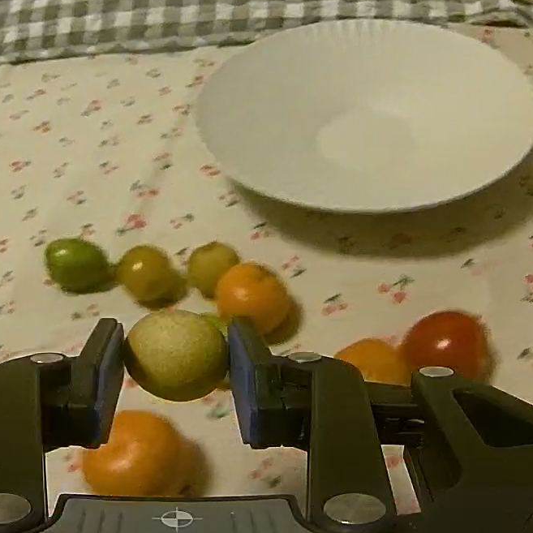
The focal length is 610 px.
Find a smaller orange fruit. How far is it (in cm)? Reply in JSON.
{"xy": [251, 293], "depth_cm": 27.0}
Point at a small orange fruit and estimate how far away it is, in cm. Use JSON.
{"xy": [143, 457], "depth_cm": 20.6}
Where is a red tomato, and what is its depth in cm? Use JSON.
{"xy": [450, 337], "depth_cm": 22.2}
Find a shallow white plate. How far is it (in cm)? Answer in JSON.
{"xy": [369, 118], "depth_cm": 39.3}
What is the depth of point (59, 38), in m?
0.561
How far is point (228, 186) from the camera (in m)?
0.370
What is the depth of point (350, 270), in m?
0.297
